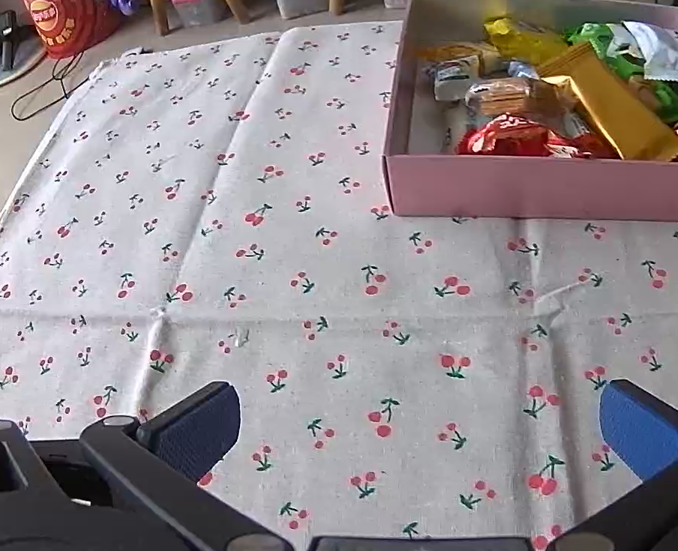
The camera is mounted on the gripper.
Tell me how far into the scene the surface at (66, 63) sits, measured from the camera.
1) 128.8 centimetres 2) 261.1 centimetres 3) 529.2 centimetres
1)
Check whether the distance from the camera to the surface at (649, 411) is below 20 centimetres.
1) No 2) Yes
2)
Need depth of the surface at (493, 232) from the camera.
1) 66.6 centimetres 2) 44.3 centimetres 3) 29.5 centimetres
3)
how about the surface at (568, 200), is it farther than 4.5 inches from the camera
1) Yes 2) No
1)
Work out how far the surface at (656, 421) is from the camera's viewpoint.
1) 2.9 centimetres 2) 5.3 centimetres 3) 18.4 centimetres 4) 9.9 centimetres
4)
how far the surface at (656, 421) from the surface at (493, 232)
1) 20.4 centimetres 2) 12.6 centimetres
1)
